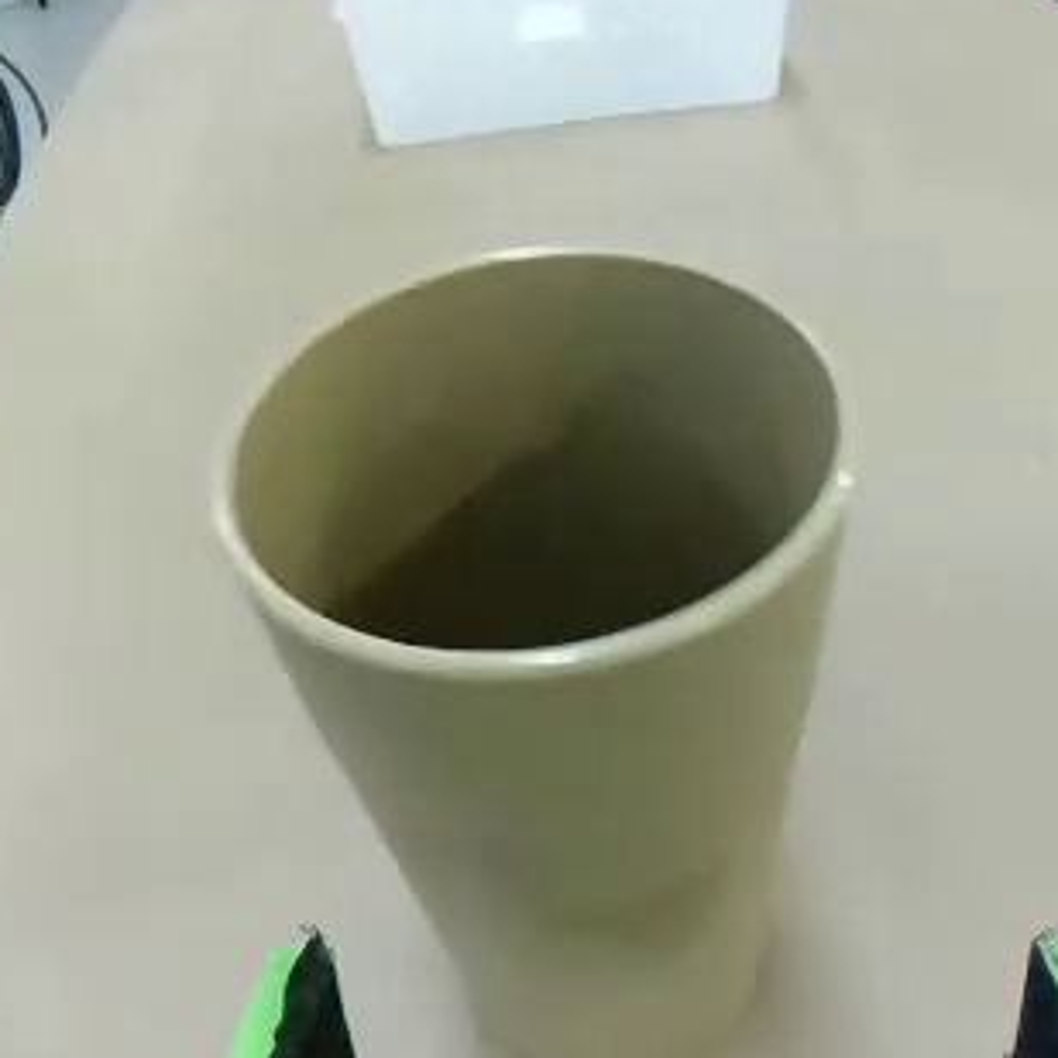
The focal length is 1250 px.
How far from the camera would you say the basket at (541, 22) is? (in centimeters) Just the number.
51.3
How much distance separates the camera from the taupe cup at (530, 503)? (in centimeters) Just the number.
21.9
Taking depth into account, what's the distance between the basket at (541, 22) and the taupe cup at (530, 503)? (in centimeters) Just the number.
38.2
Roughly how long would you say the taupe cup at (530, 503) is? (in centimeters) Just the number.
12.1
